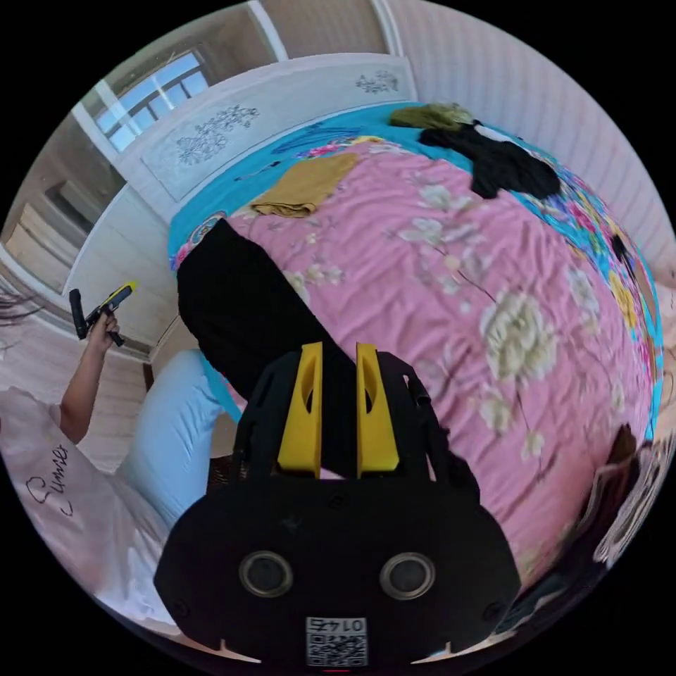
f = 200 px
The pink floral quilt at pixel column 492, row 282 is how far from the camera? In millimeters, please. 302 mm.
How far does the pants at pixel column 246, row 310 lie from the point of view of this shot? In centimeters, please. 37.8 cm.
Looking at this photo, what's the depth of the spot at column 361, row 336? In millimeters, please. 323 mm.
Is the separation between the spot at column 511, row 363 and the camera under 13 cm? No.
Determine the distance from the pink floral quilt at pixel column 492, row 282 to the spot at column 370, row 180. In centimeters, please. 41.5 cm.
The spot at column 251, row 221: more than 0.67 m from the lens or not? No.
